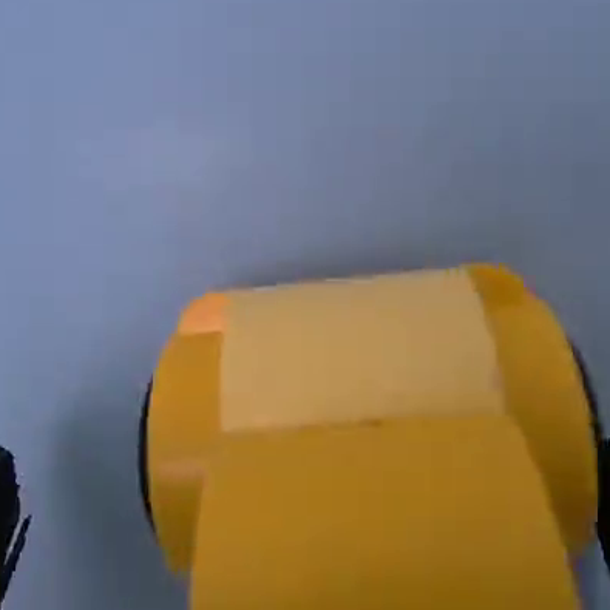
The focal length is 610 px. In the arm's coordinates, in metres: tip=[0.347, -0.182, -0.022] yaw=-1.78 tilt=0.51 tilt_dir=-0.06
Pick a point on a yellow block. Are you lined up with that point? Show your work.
Yellow block: at (382, 346)
Going straight down, the gripper lands at: (307, 479)
Offset right in the image ≈ 0.012 m
Offset up in the image ≈ 0.022 m
Image right, in the arm's axes = (cos(yaw), sin(yaw)) = (cos(-1.78), sin(-1.78)) = (-0.208, -0.978)
Image up, in the arm's axes = (-sin(yaw), cos(yaw)) = (0.978, -0.208)
Move = offset right · image right + offset up · image up = 0.012 · (-0.208, -0.978) + 0.022 · (0.978, -0.208) = (0.019, -0.016) m
New position = tip + move = (0.347, -0.182) + (0.019, -0.016) = (0.366, -0.198) m
Length of the move = √(0.019² + (-0.016)²) = 0.025 m
Lined up (within 0.02 m)? 0.025 ≥ 0.02, so no
